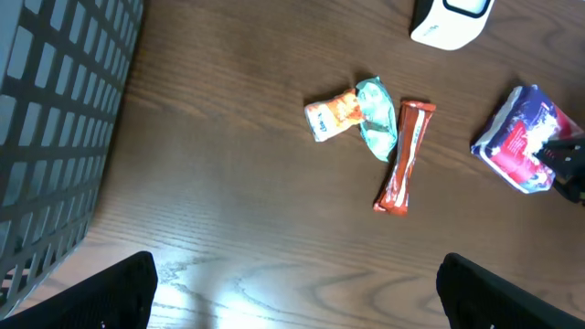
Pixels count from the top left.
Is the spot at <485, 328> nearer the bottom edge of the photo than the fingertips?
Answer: Yes
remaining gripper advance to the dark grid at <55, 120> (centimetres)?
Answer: 12.2 centimetres
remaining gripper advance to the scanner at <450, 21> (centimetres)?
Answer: 38.2 centimetres
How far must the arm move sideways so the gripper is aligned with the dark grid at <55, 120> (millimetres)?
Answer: 162 millimetres left
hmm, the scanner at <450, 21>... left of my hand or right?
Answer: Right
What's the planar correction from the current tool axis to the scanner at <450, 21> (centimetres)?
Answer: 21.5 centimetres right, 7.2 centimetres up
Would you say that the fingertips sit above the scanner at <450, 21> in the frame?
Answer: No
